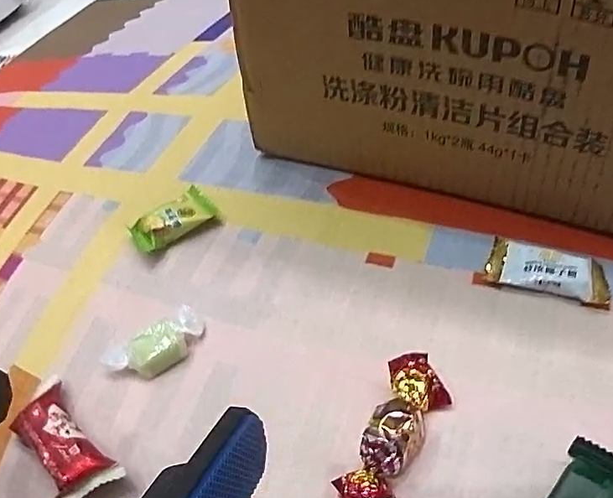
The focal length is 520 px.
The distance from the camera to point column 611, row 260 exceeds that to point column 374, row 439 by 5 cm.
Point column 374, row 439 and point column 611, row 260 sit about 15 cm from each other.
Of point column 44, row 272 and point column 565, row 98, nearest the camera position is point column 565, row 98.
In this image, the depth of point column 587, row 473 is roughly 15 cm.
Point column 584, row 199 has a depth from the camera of 22 cm.
